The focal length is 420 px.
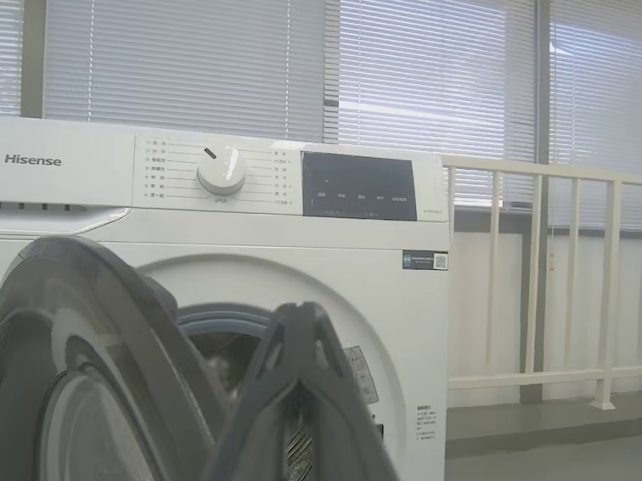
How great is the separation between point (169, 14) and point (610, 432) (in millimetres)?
1939

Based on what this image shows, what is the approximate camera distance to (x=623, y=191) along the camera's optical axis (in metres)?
1.44

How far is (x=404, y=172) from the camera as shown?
551 millimetres

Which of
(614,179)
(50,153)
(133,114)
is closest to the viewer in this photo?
(50,153)

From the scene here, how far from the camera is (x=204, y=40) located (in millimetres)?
1208

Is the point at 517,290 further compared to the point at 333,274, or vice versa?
the point at 517,290

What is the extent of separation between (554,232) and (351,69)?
2.798ft

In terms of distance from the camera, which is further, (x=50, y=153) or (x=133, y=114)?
(x=133, y=114)

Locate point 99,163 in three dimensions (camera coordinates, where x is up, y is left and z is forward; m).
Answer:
(0.082, 0.235, 0.437)

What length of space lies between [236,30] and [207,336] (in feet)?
3.47

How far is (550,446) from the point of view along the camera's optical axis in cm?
142.5

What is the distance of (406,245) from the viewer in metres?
0.54

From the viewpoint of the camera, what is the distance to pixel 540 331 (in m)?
1.43

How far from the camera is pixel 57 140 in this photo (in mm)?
428

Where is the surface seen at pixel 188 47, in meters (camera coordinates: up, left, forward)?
(0.557, 0.383, 1.197)

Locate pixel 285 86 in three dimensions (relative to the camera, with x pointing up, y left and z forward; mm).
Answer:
(467, 110, 1276)

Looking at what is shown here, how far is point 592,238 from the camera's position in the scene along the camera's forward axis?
1.43 meters

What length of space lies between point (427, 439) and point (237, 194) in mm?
392

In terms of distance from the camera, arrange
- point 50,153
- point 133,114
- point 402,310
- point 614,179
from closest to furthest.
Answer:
point 50,153
point 402,310
point 133,114
point 614,179

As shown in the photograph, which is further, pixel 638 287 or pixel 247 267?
pixel 638 287

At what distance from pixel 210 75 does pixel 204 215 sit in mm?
899

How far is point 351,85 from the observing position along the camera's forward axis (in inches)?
52.55

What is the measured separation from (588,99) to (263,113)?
118.9cm
